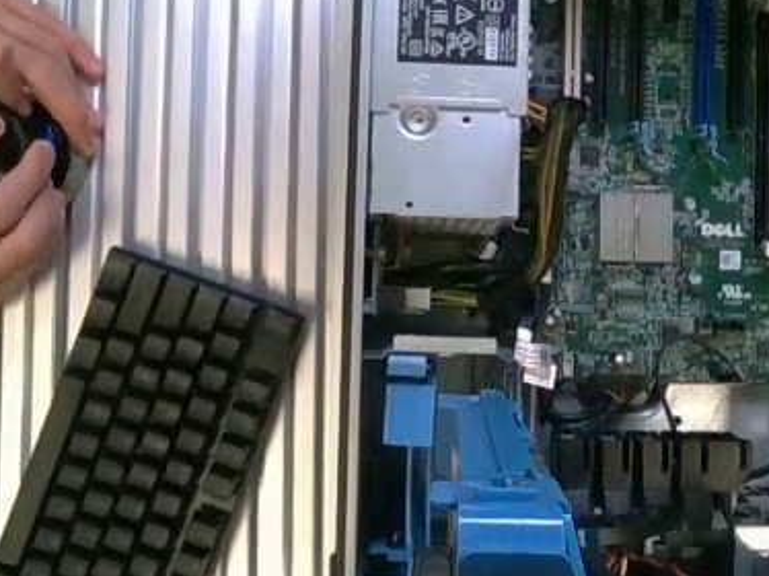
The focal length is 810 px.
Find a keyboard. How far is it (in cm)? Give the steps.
Position in the image: (120, 496)
Opposite edges: (18, 492), (210, 567)
Size in pixels = √((210 - 18)² + (567 - 492)²) = 206 px
Real size ≈ 11.8 cm
Depth = focal length × real size / size in pixels = 810 × 11.8 / 206 = 46.4 cm
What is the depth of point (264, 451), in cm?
49.0
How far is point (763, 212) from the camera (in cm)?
48.8
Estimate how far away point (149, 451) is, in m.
0.459
